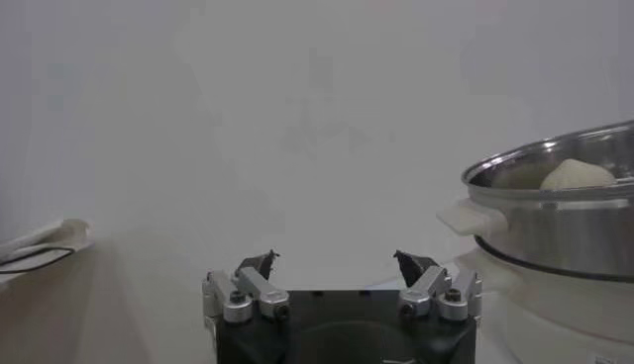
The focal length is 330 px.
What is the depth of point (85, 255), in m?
0.640
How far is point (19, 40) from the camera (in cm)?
56.6
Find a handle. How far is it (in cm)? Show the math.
Pixel: (472, 219)
Opposite edges: (437, 214), (506, 220)
Apparent size = √((506 − 437)² + (220 − 214)²) = 69 px
True size ≈ 7.2 cm
Depth = focal length × true size ÷ apparent size = 330 × 7.2 ÷ 69 = 34.4 cm
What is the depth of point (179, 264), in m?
0.652
